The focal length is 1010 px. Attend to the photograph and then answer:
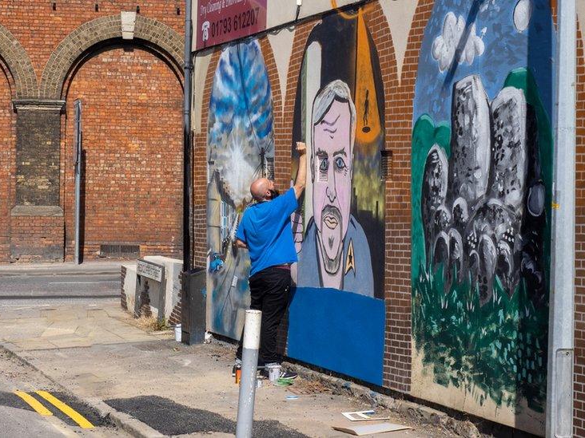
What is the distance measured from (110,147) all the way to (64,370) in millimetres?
18188

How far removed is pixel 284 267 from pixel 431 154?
6.69 feet

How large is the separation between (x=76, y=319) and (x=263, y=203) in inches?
253

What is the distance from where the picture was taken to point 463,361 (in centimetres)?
744

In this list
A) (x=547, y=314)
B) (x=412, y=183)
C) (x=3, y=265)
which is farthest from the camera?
(x=3, y=265)

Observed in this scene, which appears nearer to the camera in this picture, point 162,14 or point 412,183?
point 412,183

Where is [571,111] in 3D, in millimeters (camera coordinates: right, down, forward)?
(1664, -643, 6091)

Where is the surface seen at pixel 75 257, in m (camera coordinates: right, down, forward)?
(-5.91, 1.04, 27.36)

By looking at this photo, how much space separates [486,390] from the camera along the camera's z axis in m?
7.17

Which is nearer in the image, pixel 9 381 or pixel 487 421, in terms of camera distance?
pixel 487 421

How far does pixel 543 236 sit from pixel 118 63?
22896 mm

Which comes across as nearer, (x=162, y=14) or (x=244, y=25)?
(x=244, y=25)

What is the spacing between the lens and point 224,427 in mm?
7690

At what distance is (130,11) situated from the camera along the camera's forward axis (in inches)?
1102

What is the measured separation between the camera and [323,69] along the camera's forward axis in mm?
9476

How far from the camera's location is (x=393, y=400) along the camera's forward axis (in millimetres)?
8275

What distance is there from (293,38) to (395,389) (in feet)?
12.3

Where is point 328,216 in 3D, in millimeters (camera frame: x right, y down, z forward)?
(325, -22, 9282)

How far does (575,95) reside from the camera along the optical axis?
20.9ft

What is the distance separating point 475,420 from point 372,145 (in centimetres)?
253

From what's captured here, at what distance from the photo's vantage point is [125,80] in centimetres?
2815

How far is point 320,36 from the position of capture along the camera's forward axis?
9.54 meters

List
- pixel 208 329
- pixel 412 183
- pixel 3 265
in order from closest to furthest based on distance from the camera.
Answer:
pixel 412 183, pixel 208 329, pixel 3 265
